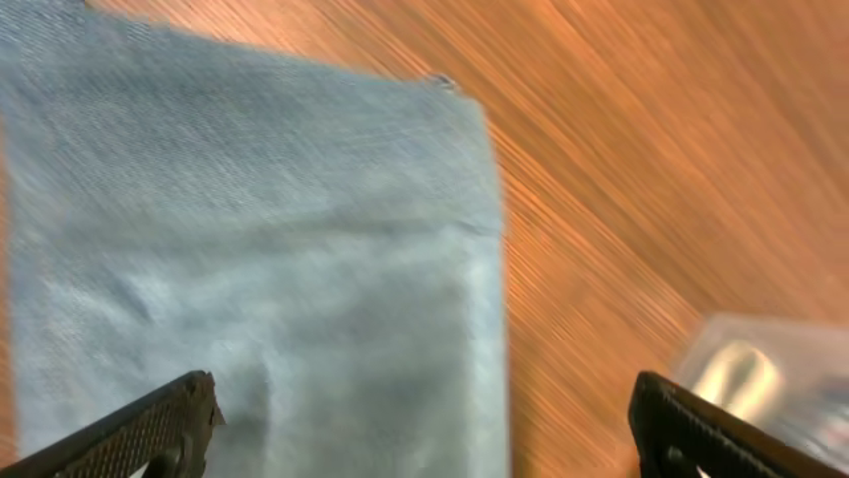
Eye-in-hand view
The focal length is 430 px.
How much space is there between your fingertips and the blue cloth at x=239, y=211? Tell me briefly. approx 0.126 meters
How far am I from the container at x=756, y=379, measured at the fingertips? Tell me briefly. Roughly 0.232 meters.
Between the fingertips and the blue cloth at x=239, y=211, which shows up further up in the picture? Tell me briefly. The blue cloth at x=239, y=211 is further up in the picture.
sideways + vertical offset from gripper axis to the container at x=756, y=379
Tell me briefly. Go 0.181 meters right and 0.098 meters down.
